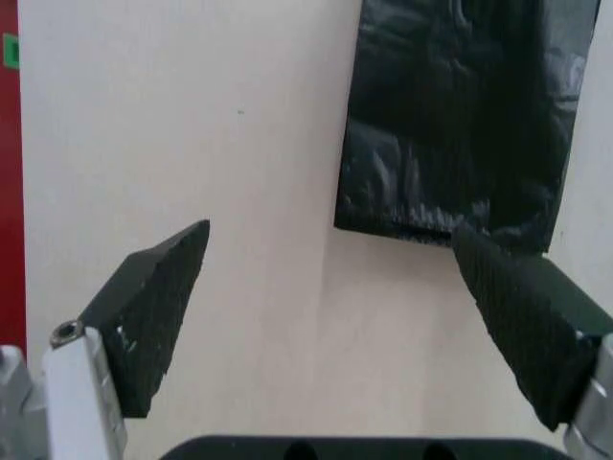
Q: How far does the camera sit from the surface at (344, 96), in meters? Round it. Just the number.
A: 0.42
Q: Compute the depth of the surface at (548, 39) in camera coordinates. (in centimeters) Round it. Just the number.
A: 38
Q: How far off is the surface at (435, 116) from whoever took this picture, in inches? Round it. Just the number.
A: 15
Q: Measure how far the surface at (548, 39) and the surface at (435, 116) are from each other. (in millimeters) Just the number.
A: 155
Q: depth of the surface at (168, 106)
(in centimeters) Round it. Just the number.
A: 41
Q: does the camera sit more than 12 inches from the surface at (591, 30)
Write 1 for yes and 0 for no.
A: 1
